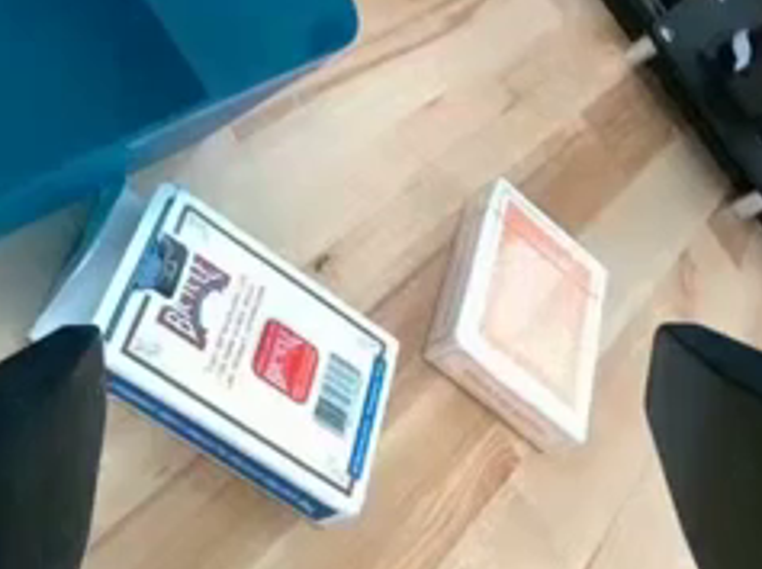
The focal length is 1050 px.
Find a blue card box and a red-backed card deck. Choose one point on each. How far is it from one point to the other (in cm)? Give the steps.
Blue card box: pixel (242, 361), depth ≈ 30.2 cm
Red-backed card deck: pixel (528, 313), depth ≈ 39.8 cm
Gap in the image plane ≈ 10.4 cm
Depth gap = 39.8 − 30.2 = 9.6 cm
Straight-line distance = √(gap in the image plane² + depth gap²) = √(10.4² + 9.6²) = 14.2 cm
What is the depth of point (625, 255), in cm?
49.6
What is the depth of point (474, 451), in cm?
37.1
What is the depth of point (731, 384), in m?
0.090
